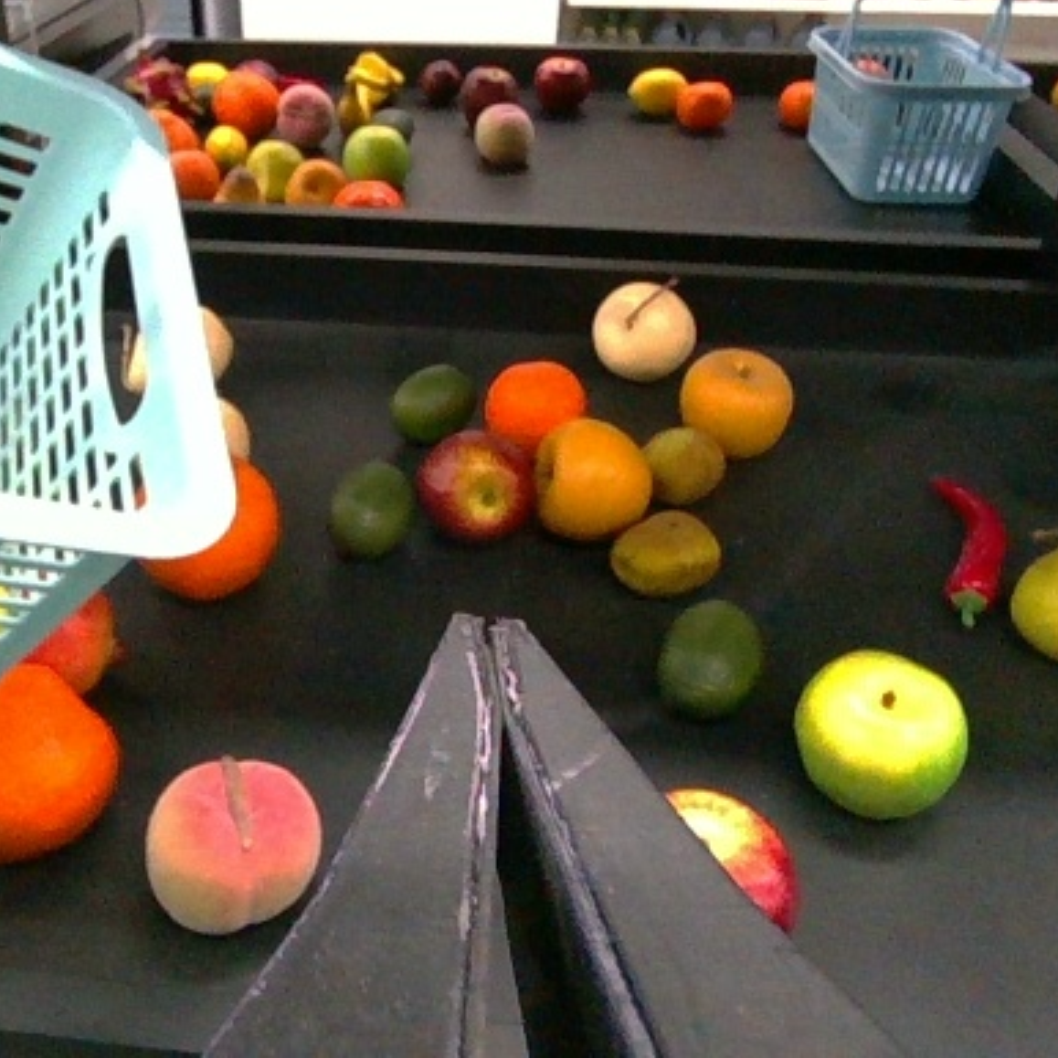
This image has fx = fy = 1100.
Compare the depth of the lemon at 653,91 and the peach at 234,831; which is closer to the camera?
peach
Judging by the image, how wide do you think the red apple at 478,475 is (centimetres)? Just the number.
8.6
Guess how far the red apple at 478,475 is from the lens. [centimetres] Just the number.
77.8
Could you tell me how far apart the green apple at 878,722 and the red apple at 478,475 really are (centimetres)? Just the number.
30.6
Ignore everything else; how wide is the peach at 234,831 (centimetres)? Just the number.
8.4
